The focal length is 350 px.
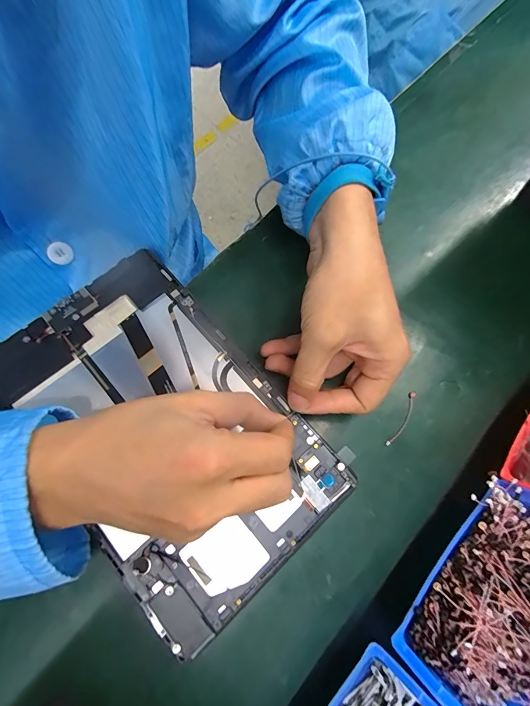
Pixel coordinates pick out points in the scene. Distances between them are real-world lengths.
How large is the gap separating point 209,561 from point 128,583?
0.163 feet

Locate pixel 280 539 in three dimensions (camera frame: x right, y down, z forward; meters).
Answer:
(0.010, 0.122, 0.228)

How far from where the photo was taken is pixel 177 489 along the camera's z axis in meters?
0.168

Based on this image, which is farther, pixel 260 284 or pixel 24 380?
pixel 260 284

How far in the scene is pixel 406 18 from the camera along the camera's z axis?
62.5 cm

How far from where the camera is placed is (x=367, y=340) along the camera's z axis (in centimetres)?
22.3

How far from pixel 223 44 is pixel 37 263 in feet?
0.755

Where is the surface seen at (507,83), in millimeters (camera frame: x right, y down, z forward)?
(276, -307, 398)

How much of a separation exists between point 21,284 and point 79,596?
24.8 cm

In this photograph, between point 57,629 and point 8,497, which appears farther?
point 57,629

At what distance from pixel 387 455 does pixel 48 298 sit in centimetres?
32.6

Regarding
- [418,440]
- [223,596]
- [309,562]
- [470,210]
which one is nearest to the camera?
[223,596]

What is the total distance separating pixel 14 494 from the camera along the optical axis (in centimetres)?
17.3

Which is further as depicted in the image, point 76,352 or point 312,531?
point 76,352

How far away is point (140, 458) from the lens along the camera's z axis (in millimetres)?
175

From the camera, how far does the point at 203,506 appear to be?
6.55 inches

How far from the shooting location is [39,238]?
11.53 inches

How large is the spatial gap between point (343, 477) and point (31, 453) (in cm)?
18.6

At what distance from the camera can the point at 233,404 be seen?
8.64 inches

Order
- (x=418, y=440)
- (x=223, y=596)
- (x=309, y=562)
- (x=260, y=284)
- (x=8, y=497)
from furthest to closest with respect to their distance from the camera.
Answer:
(x=260, y=284)
(x=418, y=440)
(x=309, y=562)
(x=223, y=596)
(x=8, y=497)

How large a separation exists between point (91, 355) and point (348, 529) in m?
0.226

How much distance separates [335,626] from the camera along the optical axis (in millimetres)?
234

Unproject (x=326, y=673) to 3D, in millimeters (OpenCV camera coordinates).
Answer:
(44, 228, 249)
